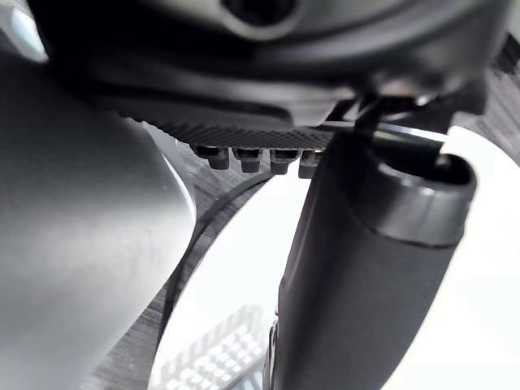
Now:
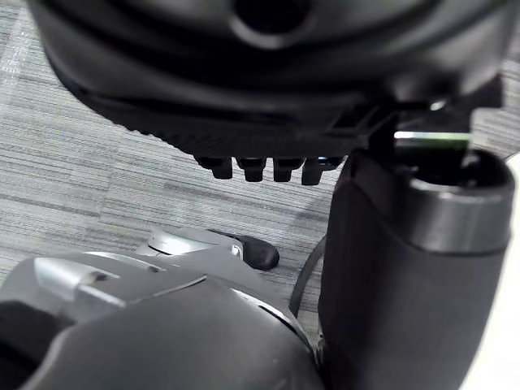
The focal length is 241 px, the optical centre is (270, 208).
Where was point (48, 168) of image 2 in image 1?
out of view
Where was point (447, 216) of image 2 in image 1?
moved
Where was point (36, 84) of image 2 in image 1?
out of view
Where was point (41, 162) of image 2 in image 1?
out of view
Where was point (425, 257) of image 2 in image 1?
on the gripper
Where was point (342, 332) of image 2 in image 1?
on the gripper
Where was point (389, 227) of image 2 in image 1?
on the gripper
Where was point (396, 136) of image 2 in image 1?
moved
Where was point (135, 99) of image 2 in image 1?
on the gripper
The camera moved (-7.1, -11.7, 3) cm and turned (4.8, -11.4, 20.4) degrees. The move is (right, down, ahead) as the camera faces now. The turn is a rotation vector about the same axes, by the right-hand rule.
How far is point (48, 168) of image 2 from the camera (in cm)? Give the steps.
Same point in image 1: out of view, so can't triangulate
Depth by eye ≈ 59.8 cm
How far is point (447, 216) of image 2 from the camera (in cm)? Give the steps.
Same point in image 1: it moved, so can't triangulate
Depth by eye ≈ 4.7 cm
